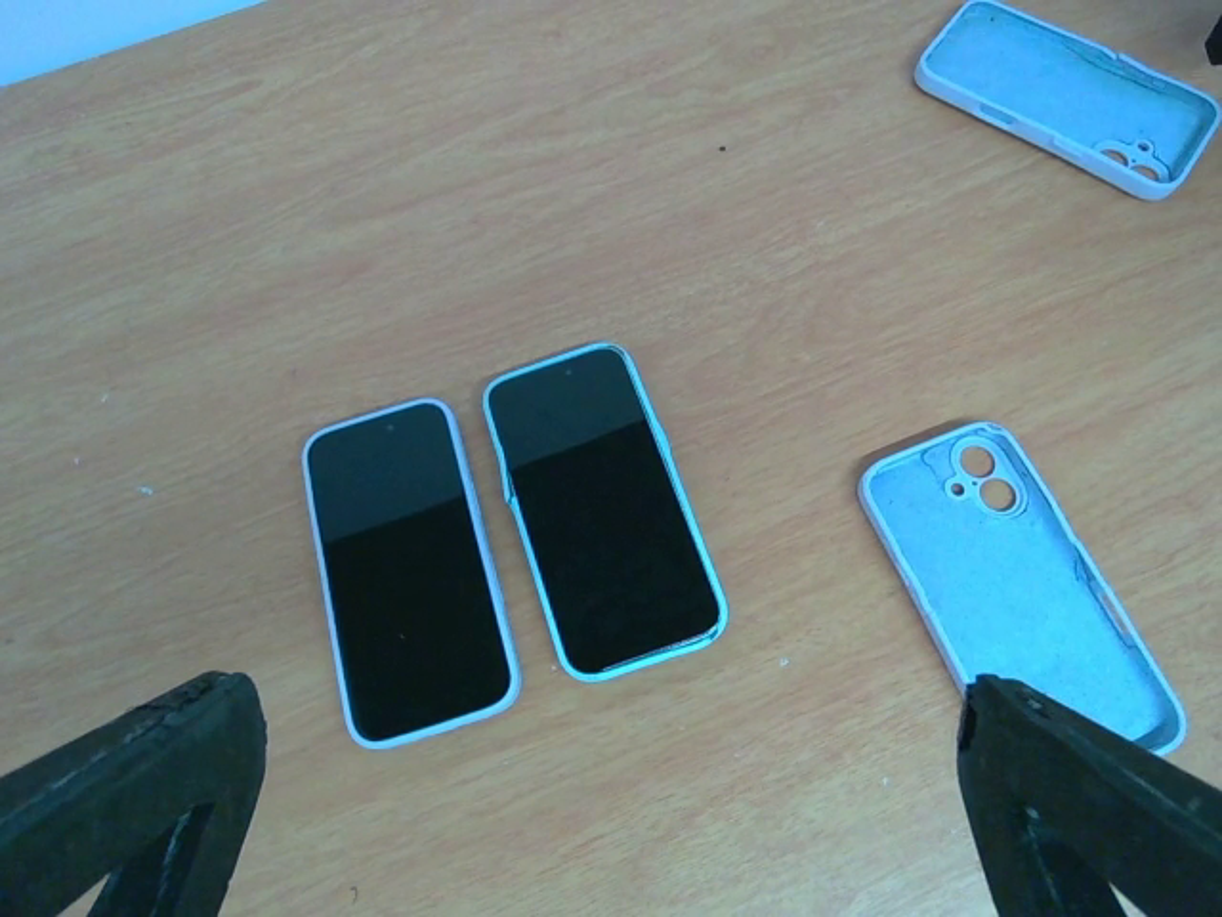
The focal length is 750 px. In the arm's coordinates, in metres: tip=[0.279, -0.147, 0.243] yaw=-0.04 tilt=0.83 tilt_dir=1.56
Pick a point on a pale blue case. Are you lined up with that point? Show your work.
Pale blue case: pixel (1016, 602)
Where the gripper would land, going straight down: (628, 740)
Offset right in the image ≈ 0.169 m
Offset up in the image ≈ 0.059 m
Image right, in the arm's axes = (cos(yaw), sin(yaw)) = (cos(-0.04), sin(-0.04)) = (0.999, -0.040)
Image up, in the arm's axes = (-sin(yaw), cos(yaw)) = (0.040, 0.999)
Move = offset right * image right + offset up * image up = 0.169 * (0.999, -0.040) + 0.059 * (0.040, 0.999) = (0.171, 0.052) m
Target = tip + move = (0.279, -0.147) + (0.171, 0.052) = (0.450, -0.095) m
Length of the move = sqrt(0.171^2 + 0.052^2) = 0.179 m
Lined up (within 0.02 m)? 0.179 >= 0.02, so no
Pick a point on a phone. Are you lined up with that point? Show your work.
Phone: pixel (426, 663)
Where the gripper would land, going straight down: (628, 740)
Offset right in the image ≈ -0.087 m
Offset up in the image ≈ 0.030 m
Image right, in the arm's axes = (cos(yaw), sin(yaw)) = (cos(-0.04), sin(-0.04)) = (0.999, -0.040)
Image up, in the arm's axes = (-sin(yaw), cos(yaw)) = (0.040, 0.999)
Move = offset right * image right + offset up * image up = -0.087 * (0.999, -0.040) + 0.030 * (0.040, 0.999) = (-0.086, 0.033) m
Target = tip + move = (0.279, -0.147) + (-0.086, 0.033) = (0.193, -0.114) m
Length of the move = sqrt((-0.086)^2 + 0.033^2) = 0.092 m
Lined up (within 0.02 m)? 0.092 >= 0.02, so no
